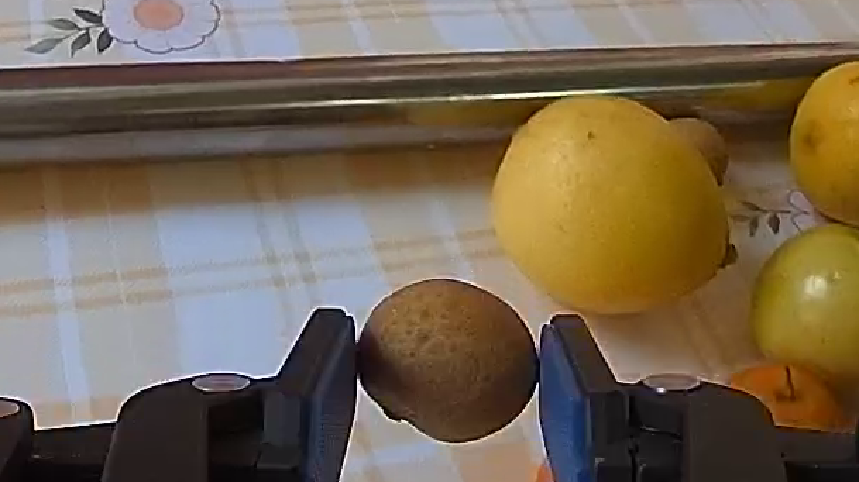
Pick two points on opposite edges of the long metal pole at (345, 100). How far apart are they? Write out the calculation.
Actual size ≈ 2.6 cm
Opposite edges: (344, 56), (347, 148)
Apparent size = sqrt((347 - 344)^2 + (148 - 56)^2) = 92 px
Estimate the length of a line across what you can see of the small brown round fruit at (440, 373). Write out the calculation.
Actual size ≈ 2.2 cm
Opposite edges: (414, 427), (483, 288)
Apparent size = sqrt((483 - 414)^2 + (427 - 288)^2) = 155 px
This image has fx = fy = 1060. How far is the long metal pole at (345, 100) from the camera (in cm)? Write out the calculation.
Depth = focal length * actual size / apparent size = 1060 * 2.6 / 92 = 30.0 cm
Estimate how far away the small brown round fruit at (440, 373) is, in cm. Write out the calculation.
Depth = focal length * actual size / apparent size = 1060 * 2.2 / 155 = 15.0 cm
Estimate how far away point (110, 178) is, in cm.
28.1
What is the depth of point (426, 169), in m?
0.310
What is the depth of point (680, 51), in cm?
33.2
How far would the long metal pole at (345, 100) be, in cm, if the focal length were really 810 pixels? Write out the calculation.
Depth = focal length * actual size / apparent size = 810 * 2.6 / 92 = 22.9 cm
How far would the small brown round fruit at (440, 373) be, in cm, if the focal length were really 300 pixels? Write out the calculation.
Depth = focal length * actual size / apparent size = 300 * 2.2 / 155 = 4.3 cm
